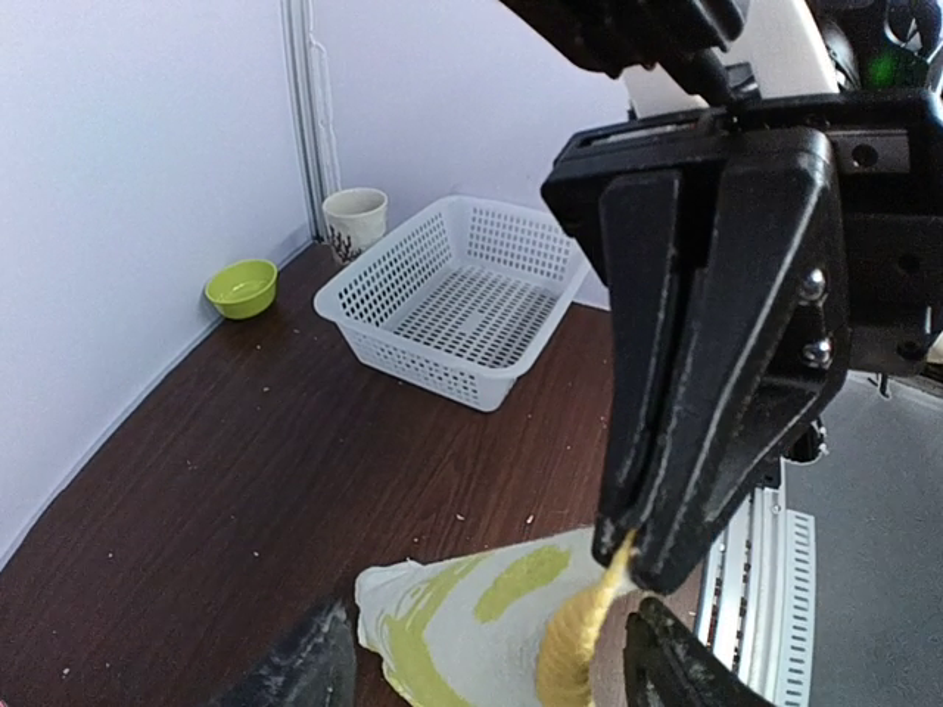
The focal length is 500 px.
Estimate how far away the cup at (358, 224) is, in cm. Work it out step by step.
Actual size ~ 7.8 cm
Edges: (329, 228), (385, 222)
Size in the image = sqrt((385 - 329)**2 + (228 - 222)**2) = 56 px
Distance = focal length * actual size / size in the image = 500 * 7.8 / 56 = 69.6 cm
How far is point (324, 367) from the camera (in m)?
0.613
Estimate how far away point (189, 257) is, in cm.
61.1
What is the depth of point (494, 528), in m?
0.463
